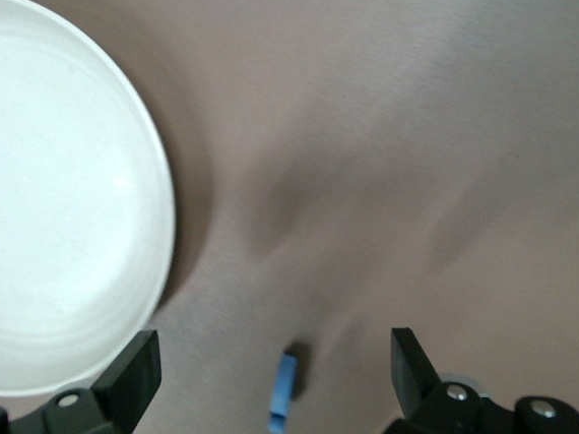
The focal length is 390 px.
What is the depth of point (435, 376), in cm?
11.5
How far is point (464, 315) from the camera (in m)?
0.20
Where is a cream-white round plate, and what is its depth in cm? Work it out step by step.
Location: (74, 212)
Endpoints: (74, 26), (74, 380)
Size in the image = 380 - 26 = 354 px
Real size ≈ 17.2 cm
Distance from the camera = focal length · real size / size in the image = 390 · 17.2 / 354 = 18.9 cm
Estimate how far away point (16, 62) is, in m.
0.20
